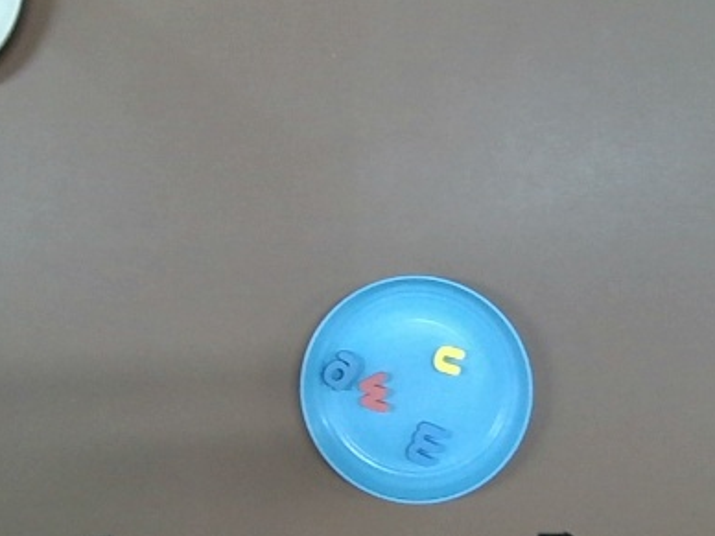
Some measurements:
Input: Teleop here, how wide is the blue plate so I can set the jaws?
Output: 19.7 centimetres
